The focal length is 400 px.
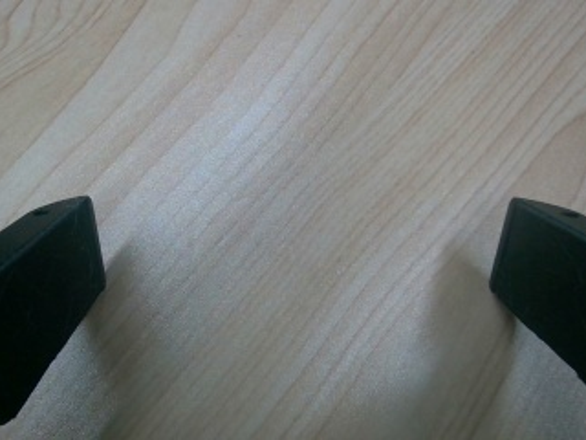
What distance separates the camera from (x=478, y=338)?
9.4 centimetres

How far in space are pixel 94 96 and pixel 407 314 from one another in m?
0.105

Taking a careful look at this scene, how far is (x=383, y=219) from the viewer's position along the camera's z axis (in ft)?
0.340

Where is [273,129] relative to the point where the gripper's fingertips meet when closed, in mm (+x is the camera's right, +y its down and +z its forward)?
(-9, -28, 0)

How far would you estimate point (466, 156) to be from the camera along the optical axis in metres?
0.112

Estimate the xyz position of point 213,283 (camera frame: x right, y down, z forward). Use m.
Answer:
(-0.019, 0.015, 0.095)

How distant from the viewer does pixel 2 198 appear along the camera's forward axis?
0.099 meters

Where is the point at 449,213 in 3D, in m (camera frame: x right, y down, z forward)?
(0.040, -0.002, 0.106)

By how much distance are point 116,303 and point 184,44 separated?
8.1 centimetres

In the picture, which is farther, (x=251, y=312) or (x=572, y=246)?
(x=251, y=312)

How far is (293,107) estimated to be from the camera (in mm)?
116

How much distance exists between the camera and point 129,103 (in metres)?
0.113

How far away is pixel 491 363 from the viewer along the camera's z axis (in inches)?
3.62

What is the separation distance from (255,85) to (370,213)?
0.051m

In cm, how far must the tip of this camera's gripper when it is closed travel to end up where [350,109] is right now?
3.7

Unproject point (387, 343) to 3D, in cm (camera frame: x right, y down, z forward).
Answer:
(2.1, 2.8, 9.2)

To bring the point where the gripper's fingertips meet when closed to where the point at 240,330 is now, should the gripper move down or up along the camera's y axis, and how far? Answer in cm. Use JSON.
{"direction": "down", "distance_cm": 2.3}

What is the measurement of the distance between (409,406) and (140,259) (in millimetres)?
70

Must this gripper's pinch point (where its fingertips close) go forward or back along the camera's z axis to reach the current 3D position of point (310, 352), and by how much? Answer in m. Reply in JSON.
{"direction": "back", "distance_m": 0.022}

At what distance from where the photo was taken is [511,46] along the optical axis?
0.423 ft

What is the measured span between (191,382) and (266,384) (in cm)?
1.7

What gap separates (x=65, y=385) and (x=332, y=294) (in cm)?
6.3

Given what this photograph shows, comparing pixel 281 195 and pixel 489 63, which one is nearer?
pixel 281 195

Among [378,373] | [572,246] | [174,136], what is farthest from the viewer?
[174,136]

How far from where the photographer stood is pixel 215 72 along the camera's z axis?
0.119 meters

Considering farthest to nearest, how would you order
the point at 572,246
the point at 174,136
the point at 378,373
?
the point at 174,136 → the point at 378,373 → the point at 572,246
